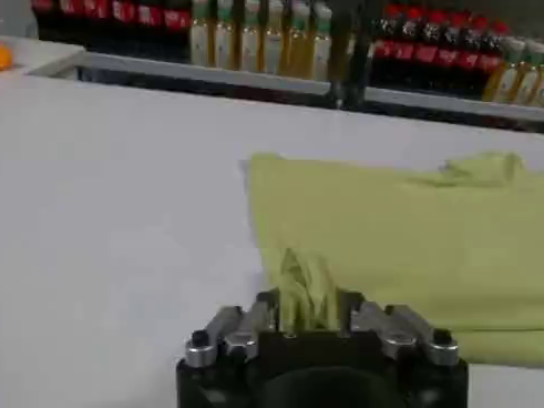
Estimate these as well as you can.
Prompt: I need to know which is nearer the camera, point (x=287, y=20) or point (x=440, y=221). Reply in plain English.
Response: Comparing point (x=287, y=20) and point (x=440, y=221), the smaller distance from the camera belongs to point (x=440, y=221).

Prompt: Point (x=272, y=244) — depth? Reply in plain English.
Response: From where the picture was taken, point (x=272, y=244) is about 31.8 cm away.

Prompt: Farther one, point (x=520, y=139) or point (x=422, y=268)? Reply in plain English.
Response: Between point (x=520, y=139) and point (x=422, y=268), the greater distance from the camera belongs to point (x=520, y=139).

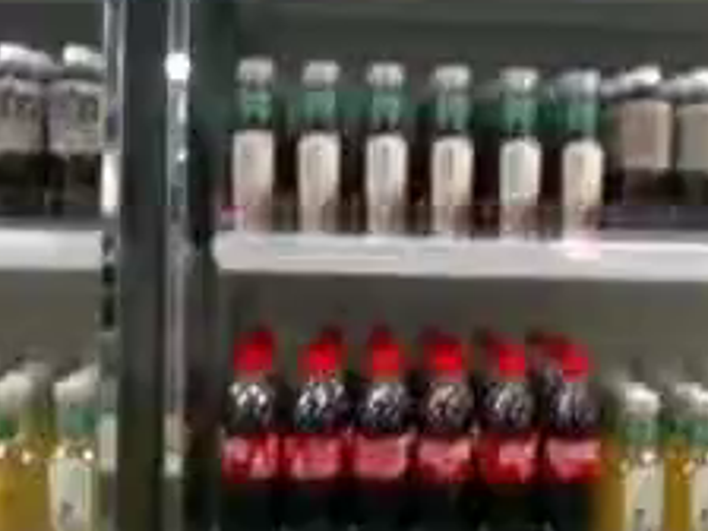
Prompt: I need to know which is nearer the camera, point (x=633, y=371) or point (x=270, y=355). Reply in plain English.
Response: Comparing point (x=633, y=371) and point (x=270, y=355), the smaller distance from the camera belongs to point (x=270, y=355).

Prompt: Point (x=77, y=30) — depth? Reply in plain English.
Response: From where the picture was taken, point (x=77, y=30) is about 138.1 cm away.

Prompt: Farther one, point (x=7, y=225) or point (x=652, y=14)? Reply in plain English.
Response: Between point (x=7, y=225) and point (x=652, y=14), the greater distance from the camera belongs to point (x=652, y=14).

